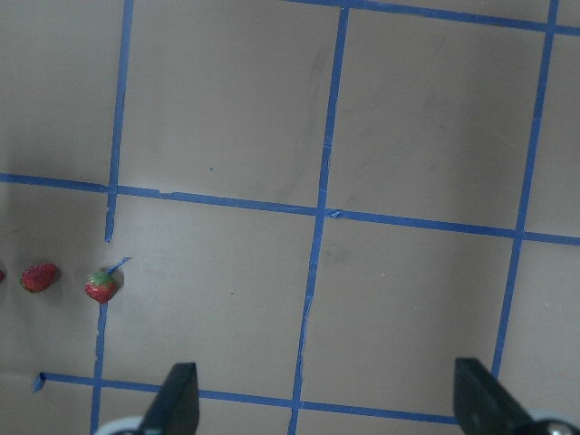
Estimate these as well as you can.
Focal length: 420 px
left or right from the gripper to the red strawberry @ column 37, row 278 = Left.
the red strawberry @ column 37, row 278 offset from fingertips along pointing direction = 30.6 cm.
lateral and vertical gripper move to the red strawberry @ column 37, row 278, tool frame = 30.1 cm left, 4.2 cm down.
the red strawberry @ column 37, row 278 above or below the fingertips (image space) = Above.
